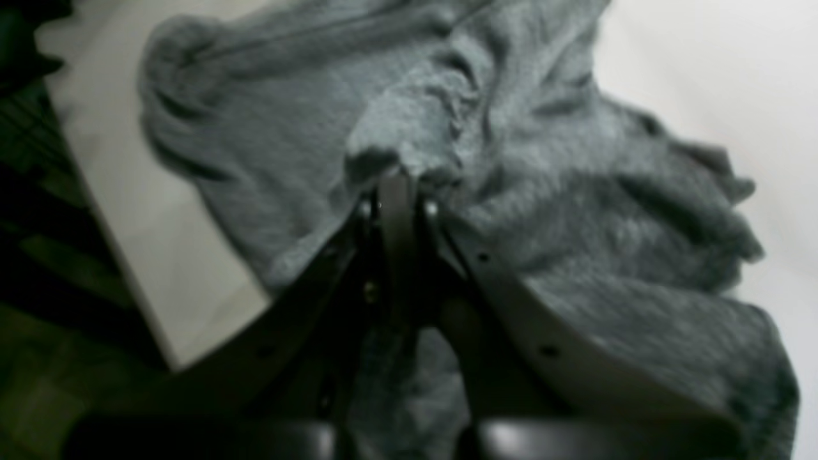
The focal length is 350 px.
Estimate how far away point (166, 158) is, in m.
0.25
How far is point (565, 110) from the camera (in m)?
0.22
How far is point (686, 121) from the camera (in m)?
0.23
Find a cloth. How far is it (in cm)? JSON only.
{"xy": [583, 222], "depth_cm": 18.6}
